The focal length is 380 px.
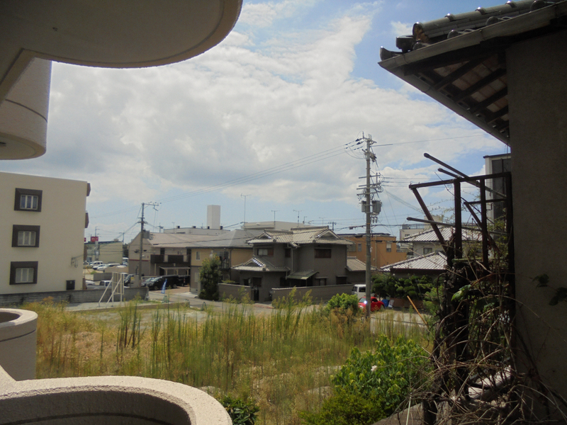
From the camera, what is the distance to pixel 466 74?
3297mm

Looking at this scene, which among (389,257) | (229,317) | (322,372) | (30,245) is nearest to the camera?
(322,372)

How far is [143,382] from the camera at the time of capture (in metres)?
2.35

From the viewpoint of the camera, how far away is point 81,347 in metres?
7.06

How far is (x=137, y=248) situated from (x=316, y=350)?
38691 mm

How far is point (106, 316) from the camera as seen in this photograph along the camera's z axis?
14.4 metres

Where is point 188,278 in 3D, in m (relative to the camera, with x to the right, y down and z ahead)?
(-9.19, 6.39, 36.22)

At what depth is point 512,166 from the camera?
9.05 ft

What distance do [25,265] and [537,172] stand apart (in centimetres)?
2412

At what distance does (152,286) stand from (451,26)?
105ft

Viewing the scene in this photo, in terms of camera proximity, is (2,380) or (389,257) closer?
(2,380)

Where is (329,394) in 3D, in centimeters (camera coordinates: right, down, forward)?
(55, 220, 454)

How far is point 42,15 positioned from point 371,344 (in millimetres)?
7230

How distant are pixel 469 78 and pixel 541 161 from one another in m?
1.19

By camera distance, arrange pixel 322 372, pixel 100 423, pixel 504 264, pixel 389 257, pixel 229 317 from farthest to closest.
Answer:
1. pixel 389 257
2. pixel 229 317
3. pixel 322 372
4. pixel 504 264
5. pixel 100 423

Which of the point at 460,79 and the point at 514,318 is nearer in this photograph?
the point at 514,318

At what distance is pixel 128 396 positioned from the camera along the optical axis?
88.7 inches

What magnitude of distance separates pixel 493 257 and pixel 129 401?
2.80 m

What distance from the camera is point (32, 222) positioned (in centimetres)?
2072

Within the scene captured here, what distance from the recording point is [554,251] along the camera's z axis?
252 centimetres

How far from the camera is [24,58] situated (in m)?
2.23

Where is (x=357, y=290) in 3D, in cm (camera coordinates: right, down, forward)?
(446, 468, 2262)

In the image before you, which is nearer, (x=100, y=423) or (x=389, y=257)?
(x=100, y=423)
